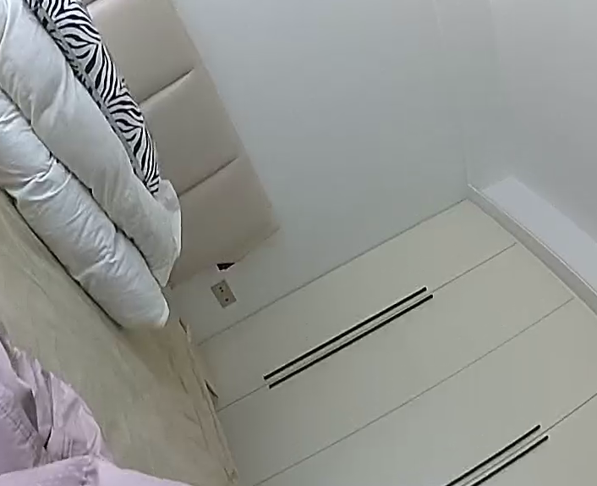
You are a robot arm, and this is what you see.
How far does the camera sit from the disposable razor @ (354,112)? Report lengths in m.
Not found.
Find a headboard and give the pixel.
(167,63)
